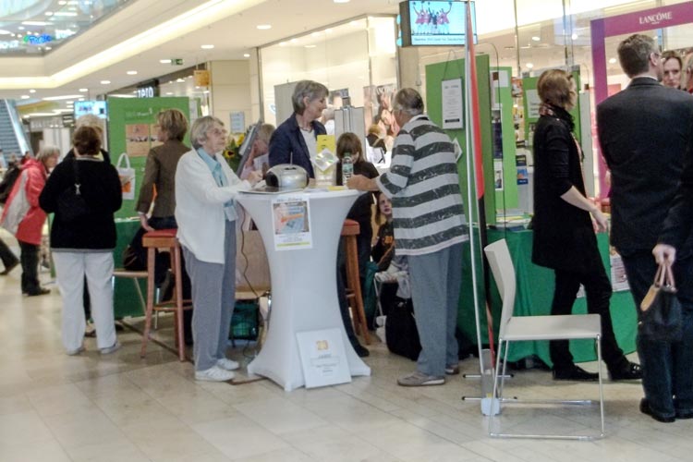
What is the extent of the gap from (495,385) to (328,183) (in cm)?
154

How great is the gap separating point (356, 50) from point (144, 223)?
20.1 feet

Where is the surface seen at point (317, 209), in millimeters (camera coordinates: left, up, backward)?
(149, 111, -4617)

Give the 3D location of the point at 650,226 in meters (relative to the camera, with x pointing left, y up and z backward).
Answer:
(-1.28, 0.02, -3.80)

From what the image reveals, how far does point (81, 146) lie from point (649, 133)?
11.6 feet

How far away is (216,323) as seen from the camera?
4996 millimetres

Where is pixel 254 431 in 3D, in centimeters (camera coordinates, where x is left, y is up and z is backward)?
(41, -90, -404)

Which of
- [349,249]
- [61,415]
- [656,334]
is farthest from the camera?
[349,249]

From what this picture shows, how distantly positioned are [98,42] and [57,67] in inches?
171

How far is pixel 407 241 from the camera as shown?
4508mm

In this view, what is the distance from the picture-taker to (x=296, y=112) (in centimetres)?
521

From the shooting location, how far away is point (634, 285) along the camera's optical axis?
391 centimetres

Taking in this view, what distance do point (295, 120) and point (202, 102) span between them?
12517 mm

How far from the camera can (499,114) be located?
15.8ft

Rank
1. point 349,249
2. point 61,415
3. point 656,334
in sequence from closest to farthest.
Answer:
point 656,334 < point 61,415 < point 349,249

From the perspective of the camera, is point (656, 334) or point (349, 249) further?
point (349, 249)

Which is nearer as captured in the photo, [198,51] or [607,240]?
[607,240]

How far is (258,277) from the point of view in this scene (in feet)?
19.4

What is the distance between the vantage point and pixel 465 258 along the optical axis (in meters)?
5.08

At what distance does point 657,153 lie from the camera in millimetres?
3797

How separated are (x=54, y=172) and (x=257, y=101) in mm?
8934

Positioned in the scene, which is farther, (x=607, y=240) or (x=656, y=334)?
(x=607, y=240)

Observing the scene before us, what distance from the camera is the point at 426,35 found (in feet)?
20.7
